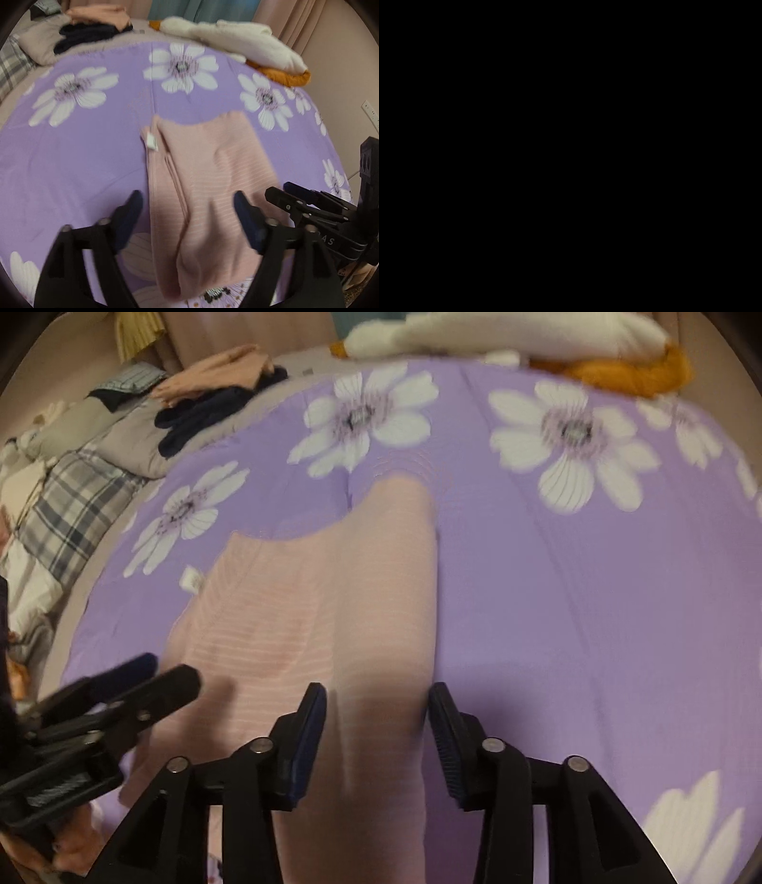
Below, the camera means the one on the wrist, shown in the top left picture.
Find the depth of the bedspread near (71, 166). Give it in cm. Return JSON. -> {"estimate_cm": 16.0}
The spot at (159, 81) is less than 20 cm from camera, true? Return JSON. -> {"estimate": false}
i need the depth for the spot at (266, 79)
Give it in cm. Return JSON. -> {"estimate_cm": 47.5}
